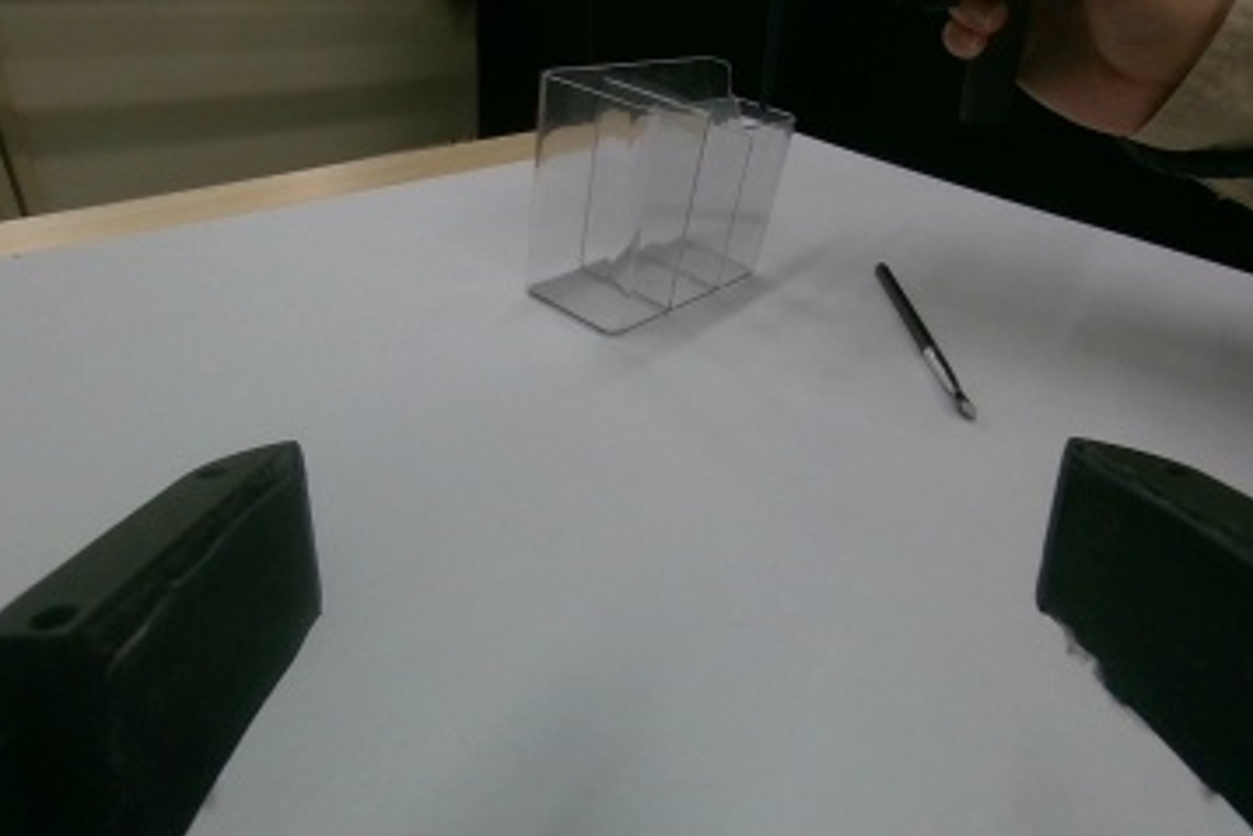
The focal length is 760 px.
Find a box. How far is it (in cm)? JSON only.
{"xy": [656, 187], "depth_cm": 31.2}
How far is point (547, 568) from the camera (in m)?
0.225
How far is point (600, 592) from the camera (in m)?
0.220
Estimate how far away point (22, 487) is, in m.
0.222
